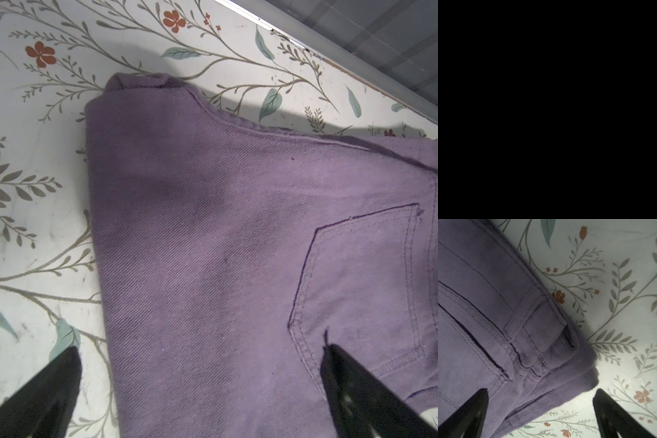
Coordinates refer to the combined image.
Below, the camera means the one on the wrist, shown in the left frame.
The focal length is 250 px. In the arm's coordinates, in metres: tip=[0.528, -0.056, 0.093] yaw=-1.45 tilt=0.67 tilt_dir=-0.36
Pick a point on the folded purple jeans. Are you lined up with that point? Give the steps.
Folded purple jeans: at (209, 246)
Spot straight below the gripper: (166, 322)
Error right in the image ≈ 0.023 m
Error up in the image ≈ 0.042 m
Image right, in the arm's axes = (cos(yaw), sin(yaw)) = (cos(-1.45), sin(-1.45)) = (0.121, -0.993)
Image up, in the arm's axes = (-sin(yaw), cos(yaw)) = (0.993, 0.121)
Move = error right × image right + error up × image up = 0.023 × (0.121, -0.993) + 0.042 × (0.993, 0.121) = (0.044, -0.018) m
Target = tip + move = (0.528, -0.056) + (0.044, -0.018) = (0.572, -0.074) m
Length of the move = √(0.044² + (-0.018)²) = 0.048 m
Lined up (within 0.02 m)? 0.048 ≥ 0.02, so no
